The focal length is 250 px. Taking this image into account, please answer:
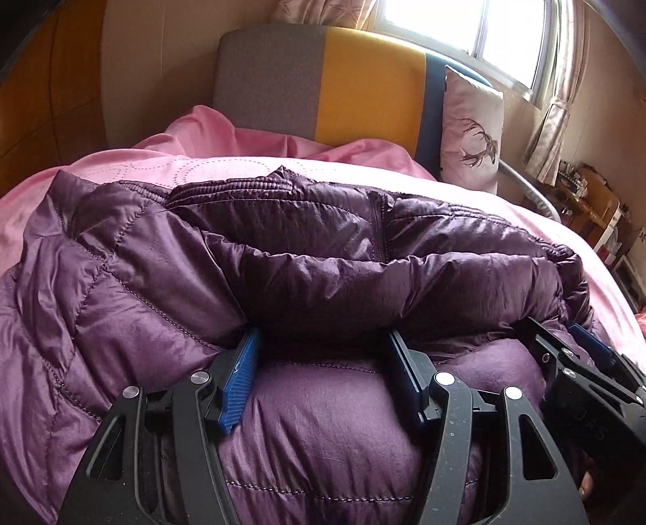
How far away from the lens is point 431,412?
0.205 ft

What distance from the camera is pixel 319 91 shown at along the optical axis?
0.692 metres

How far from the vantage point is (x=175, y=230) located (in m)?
0.110

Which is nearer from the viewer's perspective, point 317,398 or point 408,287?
point 317,398

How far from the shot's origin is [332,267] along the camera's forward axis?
0.364ft

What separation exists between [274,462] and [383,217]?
13.8 cm

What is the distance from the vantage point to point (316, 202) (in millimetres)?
133

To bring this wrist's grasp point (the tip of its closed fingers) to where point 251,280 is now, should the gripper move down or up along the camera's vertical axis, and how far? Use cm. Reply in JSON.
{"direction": "up", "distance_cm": 3.0}

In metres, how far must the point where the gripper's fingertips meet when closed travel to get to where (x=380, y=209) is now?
0.083

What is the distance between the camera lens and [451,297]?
0.112 meters

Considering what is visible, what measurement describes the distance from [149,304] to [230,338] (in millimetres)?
41

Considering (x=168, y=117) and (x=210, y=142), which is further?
(x=168, y=117)

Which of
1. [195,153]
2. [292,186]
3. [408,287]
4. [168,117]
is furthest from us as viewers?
[168,117]

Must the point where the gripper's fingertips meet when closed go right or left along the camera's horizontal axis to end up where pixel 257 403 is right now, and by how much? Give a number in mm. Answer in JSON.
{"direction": "left", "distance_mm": 24}

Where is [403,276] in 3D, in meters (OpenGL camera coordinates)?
(0.037, -0.003, -0.111)

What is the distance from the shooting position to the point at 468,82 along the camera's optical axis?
1.944 feet

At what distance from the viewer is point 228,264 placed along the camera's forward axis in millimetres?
110

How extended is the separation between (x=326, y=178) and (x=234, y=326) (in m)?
0.218

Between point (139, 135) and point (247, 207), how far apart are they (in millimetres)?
1383

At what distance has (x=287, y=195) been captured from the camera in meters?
0.131

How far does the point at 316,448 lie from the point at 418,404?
0.036m

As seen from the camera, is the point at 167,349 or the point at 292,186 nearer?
the point at 167,349

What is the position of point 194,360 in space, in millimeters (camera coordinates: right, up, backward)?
(-52, -37, -88)

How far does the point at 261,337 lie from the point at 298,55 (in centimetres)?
91.4

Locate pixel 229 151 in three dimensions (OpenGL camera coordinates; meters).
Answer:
(-0.299, 0.381, -0.700)

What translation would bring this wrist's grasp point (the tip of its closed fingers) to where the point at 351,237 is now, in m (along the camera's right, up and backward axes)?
(0.015, 0.052, -0.001)

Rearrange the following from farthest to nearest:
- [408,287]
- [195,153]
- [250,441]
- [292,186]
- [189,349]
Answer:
[195,153], [292,186], [408,287], [189,349], [250,441]
